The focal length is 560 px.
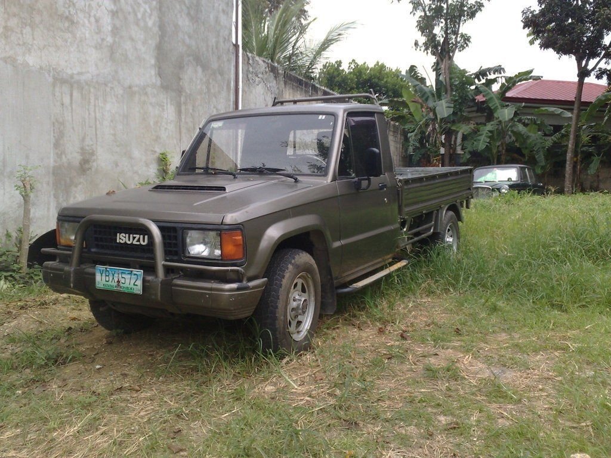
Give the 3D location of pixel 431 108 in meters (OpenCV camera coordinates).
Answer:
(4.29, -4.11, 19.16)

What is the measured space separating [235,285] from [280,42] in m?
12.1

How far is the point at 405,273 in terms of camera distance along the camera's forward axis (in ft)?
18.9

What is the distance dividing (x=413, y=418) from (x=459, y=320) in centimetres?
182

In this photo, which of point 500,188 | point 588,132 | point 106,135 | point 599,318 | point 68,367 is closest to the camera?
point 68,367

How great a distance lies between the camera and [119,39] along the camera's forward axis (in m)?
7.17

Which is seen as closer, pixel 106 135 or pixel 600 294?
pixel 600 294

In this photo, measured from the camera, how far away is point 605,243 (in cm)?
624

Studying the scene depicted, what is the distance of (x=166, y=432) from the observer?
299 cm

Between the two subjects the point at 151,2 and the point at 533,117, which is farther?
the point at 533,117

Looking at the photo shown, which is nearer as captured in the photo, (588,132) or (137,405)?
(137,405)

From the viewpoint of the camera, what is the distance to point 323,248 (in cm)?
419

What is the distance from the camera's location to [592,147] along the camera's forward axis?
770 inches

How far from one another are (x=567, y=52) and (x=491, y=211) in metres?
10.4

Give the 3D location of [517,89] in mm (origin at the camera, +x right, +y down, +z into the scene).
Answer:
(9036, -5960, 23891)

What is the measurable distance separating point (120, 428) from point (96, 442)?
0.49 ft

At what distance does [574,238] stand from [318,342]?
3784mm

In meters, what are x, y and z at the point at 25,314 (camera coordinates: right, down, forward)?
(-2.56, 0.78, 5.13)

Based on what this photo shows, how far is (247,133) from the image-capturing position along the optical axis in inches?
185

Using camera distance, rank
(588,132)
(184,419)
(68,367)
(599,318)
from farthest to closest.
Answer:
(588,132)
(599,318)
(68,367)
(184,419)

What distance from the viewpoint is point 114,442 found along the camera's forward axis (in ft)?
9.45

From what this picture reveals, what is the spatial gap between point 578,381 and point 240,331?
2.29m

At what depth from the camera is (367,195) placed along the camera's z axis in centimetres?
473
